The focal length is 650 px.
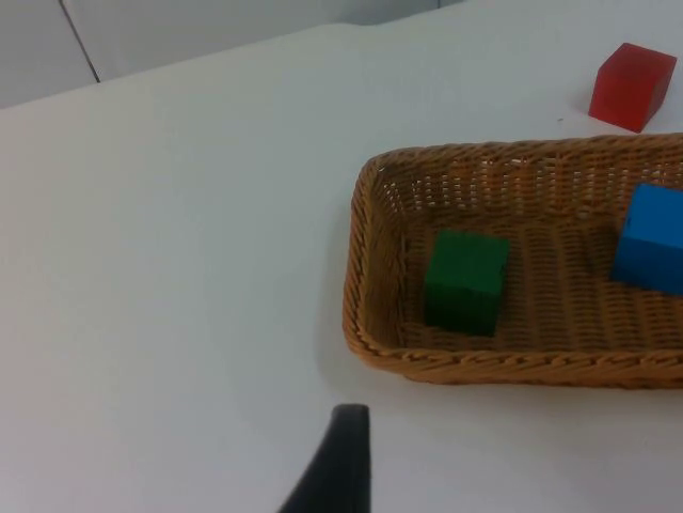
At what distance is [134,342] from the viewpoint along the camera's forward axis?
490mm

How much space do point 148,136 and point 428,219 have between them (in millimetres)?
304

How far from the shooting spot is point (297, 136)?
2.055 ft

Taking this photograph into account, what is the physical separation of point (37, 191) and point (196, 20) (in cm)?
24.5

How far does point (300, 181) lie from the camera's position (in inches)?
23.04

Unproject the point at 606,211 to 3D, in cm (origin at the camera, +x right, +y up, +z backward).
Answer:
(19.9, 4.4, -50.4)

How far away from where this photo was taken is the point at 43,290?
1.749 ft

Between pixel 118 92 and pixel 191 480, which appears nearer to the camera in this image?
pixel 191 480

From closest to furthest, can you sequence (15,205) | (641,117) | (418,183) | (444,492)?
(444,492)
(418,183)
(641,117)
(15,205)

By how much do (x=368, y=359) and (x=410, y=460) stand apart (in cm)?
7.4

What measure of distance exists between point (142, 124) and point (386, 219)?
307mm

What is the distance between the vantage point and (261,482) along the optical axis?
0.41 metres

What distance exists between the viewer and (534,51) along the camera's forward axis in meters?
0.67

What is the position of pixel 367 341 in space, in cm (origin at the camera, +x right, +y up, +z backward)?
(1.3, -4.4, -39.4)

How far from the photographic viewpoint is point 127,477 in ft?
1.39

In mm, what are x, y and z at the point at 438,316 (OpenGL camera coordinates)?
(63, -33, -448)

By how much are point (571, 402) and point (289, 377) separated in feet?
0.61

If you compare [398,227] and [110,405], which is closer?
[110,405]

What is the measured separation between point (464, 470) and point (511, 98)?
1.221 feet

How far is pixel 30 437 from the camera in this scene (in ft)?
1.47

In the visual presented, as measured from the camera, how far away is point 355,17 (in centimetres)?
75.4

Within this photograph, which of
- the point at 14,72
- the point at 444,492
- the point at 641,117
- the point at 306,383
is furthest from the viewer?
the point at 14,72
